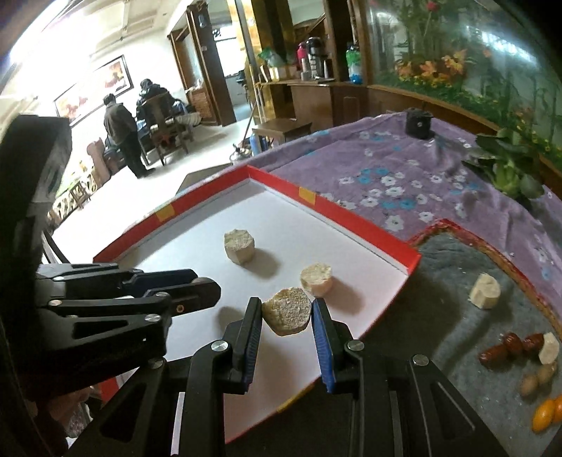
From this vantage point, how far off is the pale beige chunk at [285, 311], in mm? Answer in JSON.
Answer:
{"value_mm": 118}
Would the pale beige chunk at [285, 311] go between two walls 10 millimetres apart? Answer in JSON.
Answer:
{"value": false}
